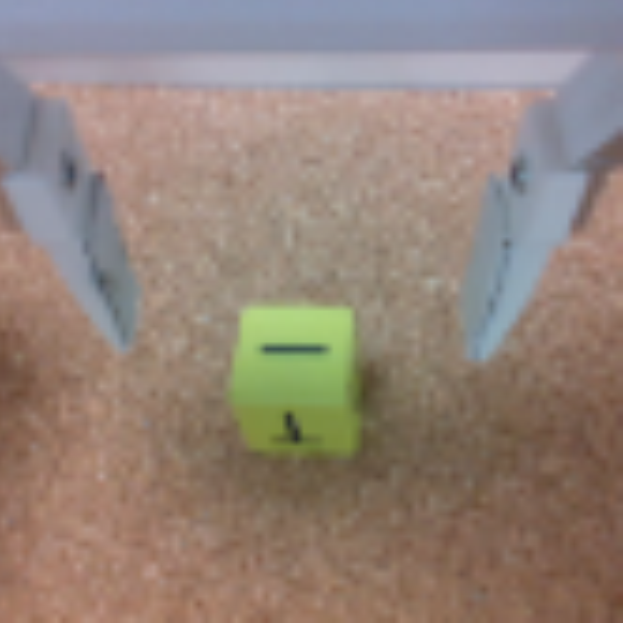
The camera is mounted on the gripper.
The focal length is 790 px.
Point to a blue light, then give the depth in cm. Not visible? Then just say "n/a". n/a
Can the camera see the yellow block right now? Yes.
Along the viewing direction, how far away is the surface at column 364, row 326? I'd estimate 27.1 centimetres.
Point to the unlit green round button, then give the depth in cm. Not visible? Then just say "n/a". n/a
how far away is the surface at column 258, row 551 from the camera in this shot 23.4 centimetres.
